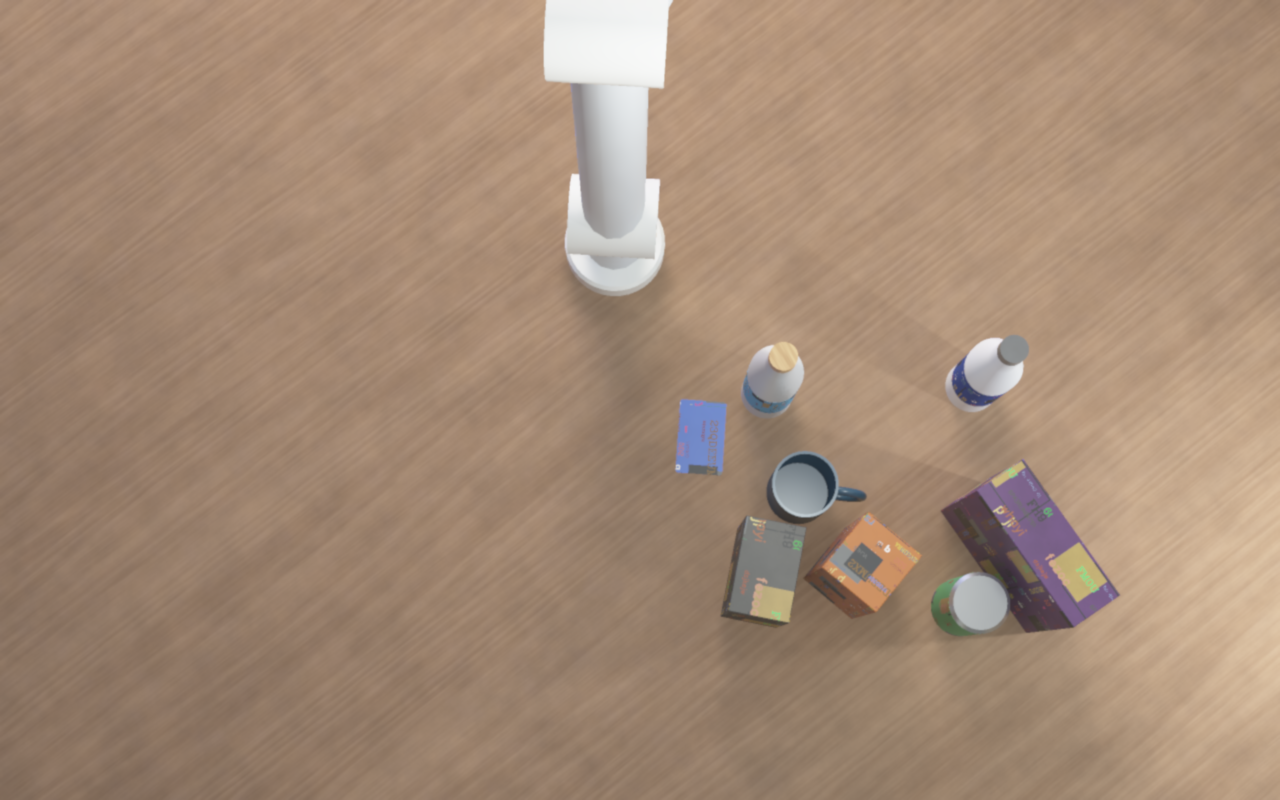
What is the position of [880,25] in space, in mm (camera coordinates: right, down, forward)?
(291, -454, 2054)

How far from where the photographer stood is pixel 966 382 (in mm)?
1873

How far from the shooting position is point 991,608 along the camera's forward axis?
182.0 centimetres

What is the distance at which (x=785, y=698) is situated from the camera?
6.312ft

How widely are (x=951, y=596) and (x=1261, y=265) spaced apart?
57.6 cm

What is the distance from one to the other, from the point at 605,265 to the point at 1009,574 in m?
0.57

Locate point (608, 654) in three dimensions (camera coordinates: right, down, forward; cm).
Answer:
(-3.6, 29.0, 193.1)

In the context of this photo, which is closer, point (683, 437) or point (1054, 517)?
point (1054, 517)

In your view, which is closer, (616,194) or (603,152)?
(603,152)

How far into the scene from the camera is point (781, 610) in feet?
5.82

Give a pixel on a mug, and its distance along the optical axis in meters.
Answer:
(806, 488), 1.958 meters

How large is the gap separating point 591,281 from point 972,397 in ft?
1.49

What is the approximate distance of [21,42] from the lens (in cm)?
204.7

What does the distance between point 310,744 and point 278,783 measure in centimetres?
5.5

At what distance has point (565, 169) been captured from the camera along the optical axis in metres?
2.02

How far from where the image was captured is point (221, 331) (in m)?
1.99

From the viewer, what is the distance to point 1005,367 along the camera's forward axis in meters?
1.78

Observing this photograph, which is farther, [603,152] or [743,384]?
[743,384]
